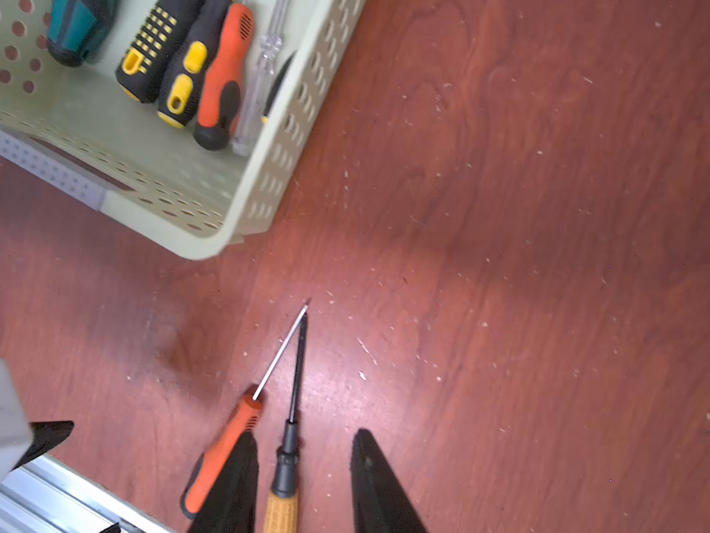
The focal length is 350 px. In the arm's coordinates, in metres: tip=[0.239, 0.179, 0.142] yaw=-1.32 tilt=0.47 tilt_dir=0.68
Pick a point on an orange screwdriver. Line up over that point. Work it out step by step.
Orange screwdriver: at (222, 84)
Where the gripper would land: (345, 326)
Gap right in the image: about -0.073 m
Gap up in the image: about 0.142 m
Image right, in the arm's axes = (cos(yaw), sin(yaw)) = (cos(-1.32), sin(-1.32)) = (0.248, -0.969)
Image up, in the arm's axes = (-sin(yaw), cos(yaw)) = (0.969, 0.248)
Move = gap right * image right + gap up * image up = -0.073 * (0.248, -0.969) + 0.142 * (0.969, 0.248) = (0.119, 0.106) m
Target = tip + move = (0.239, 0.179) + (0.119, 0.106) = (0.358, 0.285) m
Distance to move = sqrt(0.119^2 + 0.106^2) = 0.159 m
Lined up before moving (within 0.02 m)? 0.159 >= 0.02, so no
